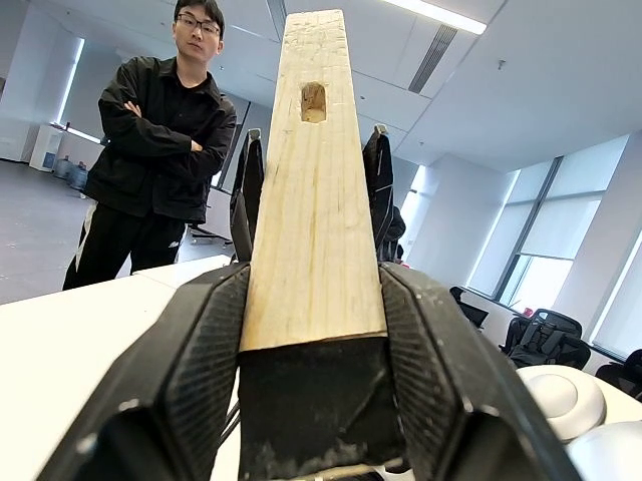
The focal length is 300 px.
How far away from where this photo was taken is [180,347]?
0.058 meters

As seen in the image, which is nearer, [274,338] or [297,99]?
[274,338]

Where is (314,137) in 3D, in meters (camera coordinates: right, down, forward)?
(-0.003, -0.049, 0.125)

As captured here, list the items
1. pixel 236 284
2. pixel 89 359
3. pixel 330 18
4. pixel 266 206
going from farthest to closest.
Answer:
pixel 89 359
pixel 330 18
pixel 266 206
pixel 236 284

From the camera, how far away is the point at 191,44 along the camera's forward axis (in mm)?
1048

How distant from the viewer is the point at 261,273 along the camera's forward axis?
9.4 centimetres

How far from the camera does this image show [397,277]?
0.080 metres

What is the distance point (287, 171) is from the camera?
0.385ft

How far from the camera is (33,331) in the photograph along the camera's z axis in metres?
0.514

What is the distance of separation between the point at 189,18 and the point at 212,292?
52.23 inches

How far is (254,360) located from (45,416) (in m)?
0.478

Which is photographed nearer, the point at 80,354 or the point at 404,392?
the point at 404,392

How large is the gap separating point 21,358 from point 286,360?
0.587m

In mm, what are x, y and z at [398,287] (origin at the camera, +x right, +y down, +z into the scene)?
(20, 8, 77)

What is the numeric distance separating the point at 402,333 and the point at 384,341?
10 mm

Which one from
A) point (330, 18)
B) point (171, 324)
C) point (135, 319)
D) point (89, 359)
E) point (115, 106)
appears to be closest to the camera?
point (171, 324)

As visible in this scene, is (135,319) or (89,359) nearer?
(89,359)

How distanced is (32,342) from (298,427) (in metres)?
0.627

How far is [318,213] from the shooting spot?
0.106m

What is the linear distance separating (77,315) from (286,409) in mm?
720

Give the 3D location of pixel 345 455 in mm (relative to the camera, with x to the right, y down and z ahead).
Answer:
(6, 50, 76)

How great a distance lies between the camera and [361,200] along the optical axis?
0.107 metres

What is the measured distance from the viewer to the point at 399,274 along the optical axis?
0.081 metres
